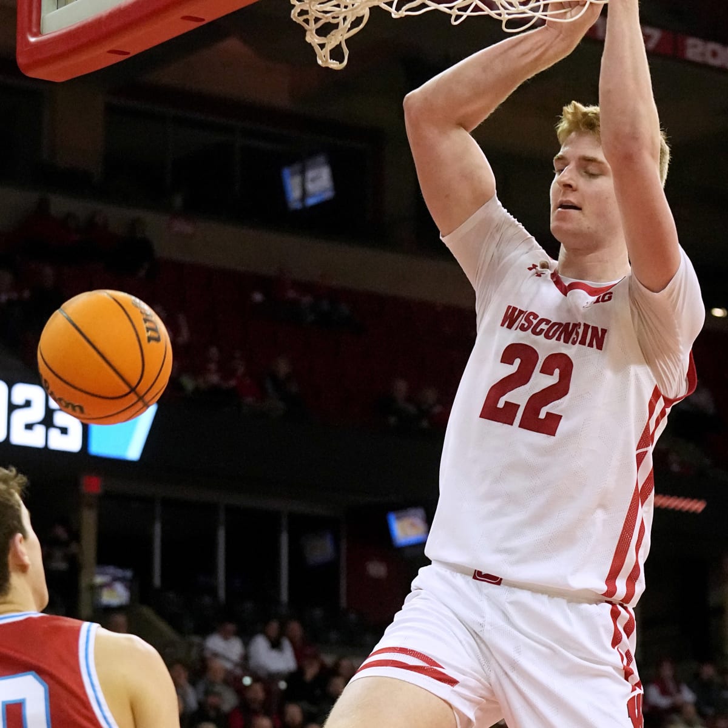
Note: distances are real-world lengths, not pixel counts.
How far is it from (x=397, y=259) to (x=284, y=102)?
9.20 feet

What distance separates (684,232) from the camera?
21.8 metres

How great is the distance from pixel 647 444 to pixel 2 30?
51.0ft

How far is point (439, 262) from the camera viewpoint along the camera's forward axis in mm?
20359

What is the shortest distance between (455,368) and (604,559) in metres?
16.1

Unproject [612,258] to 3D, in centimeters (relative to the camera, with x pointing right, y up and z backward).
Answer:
(67, 28, -367)

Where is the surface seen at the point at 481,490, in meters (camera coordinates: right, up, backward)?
(0.30, -0.32, -3.45)

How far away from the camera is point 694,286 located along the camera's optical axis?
347 cm

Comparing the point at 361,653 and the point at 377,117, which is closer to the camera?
the point at 361,653

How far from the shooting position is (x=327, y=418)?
1772 cm

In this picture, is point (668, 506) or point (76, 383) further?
point (668, 506)

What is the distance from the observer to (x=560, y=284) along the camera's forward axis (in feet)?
12.0

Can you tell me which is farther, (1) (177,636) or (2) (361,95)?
(2) (361,95)

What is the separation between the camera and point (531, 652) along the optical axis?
328 centimetres

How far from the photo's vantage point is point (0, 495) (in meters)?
3.38

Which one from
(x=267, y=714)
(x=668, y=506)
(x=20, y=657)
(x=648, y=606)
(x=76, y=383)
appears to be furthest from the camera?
(x=648, y=606)

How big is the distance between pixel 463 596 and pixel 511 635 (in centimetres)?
16

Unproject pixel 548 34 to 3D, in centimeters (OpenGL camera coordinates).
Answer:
(50, 89, -368)

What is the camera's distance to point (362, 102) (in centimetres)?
1961

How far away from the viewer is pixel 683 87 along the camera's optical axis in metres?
16.6

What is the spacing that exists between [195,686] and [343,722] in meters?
10.9

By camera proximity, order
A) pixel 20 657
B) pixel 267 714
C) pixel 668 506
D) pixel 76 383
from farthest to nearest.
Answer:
pixel 668 506
pixel 267 714
pixel 76 383
pixel 20 657

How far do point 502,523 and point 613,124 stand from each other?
101cm
